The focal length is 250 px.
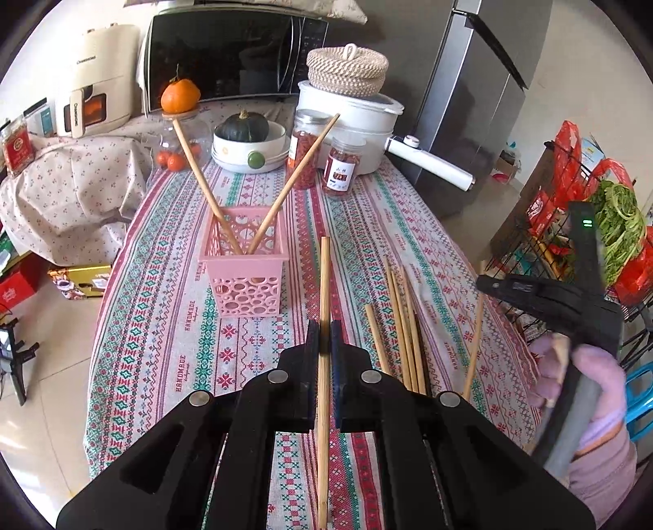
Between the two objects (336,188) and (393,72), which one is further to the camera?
(393,72)

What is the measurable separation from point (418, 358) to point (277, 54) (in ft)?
2.322

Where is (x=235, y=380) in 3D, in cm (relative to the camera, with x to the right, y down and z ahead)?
(-9.1, 11.4, 22.1)

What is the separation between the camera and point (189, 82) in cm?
33.5

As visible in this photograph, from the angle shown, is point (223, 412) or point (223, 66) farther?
point (223, 66)

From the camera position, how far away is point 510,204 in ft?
5.411

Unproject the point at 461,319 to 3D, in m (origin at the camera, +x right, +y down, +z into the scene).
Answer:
(0.196, 0.077, 0.323)

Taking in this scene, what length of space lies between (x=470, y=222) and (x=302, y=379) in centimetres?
141.1

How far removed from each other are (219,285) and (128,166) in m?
0.494

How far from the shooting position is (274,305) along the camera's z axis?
26.4 cm

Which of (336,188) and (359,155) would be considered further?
(336,188)

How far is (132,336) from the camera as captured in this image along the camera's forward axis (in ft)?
0.715

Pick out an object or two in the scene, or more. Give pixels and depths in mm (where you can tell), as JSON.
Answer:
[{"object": "white pot", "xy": [351, 122], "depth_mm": 426}, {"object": "pink perforated basket", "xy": [245, 281], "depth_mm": 226}, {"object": "squash", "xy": [245, 128], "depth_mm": 416}, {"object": "wire rack", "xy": [554, 238]}, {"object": "wooden chopstick", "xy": [325, 277]}]

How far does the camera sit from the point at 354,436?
202mm

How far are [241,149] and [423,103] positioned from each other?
0.491 metres

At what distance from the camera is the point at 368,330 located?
0.294m

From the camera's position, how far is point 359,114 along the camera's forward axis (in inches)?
16.24

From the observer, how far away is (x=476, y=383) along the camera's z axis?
0.253 meters
